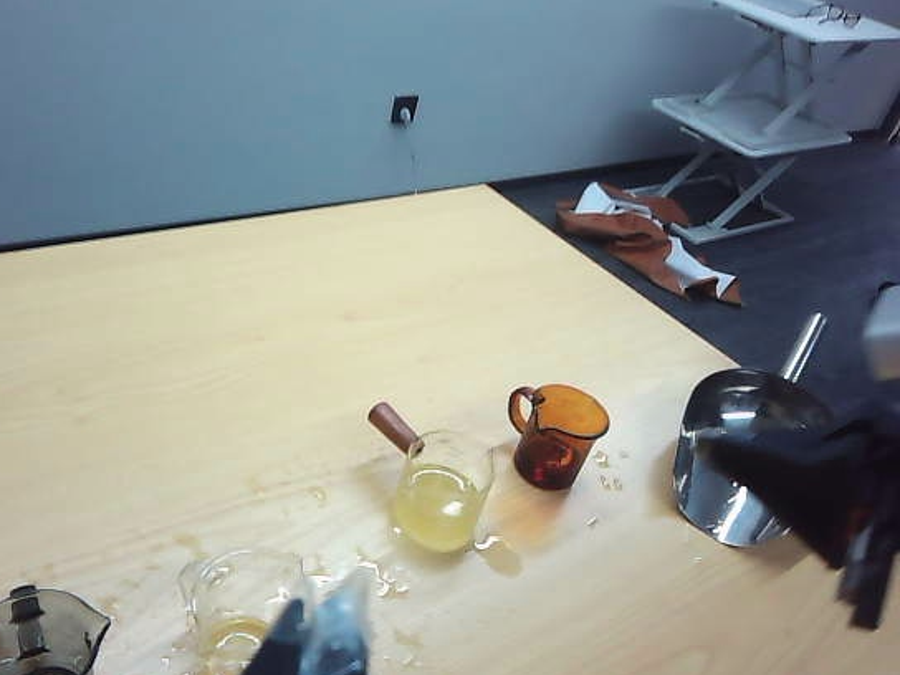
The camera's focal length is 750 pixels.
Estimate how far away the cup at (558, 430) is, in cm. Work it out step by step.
Real size: about 7.9 cm
Endpoints: (558, 384), (558, 488)
Size in pixels = 488 - 384 = 104 px
Depth = focal length * real size / size in pixels = 750 * 7.9 / 104 = 57.0 cm
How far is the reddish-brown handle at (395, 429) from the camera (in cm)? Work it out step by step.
Real size: about 3.9 cm
Endpoints: (373, 407), (410, 444)
Size in pixels = sqrt((410 - 373)^2 + (444 - 407)^2) = 52 px
Depth = focal length * real size / size in pixels = 750 * 3.9 / 52 = 56.2 cm
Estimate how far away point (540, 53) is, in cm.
254.1
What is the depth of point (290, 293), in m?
0.715
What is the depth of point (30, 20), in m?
1.614
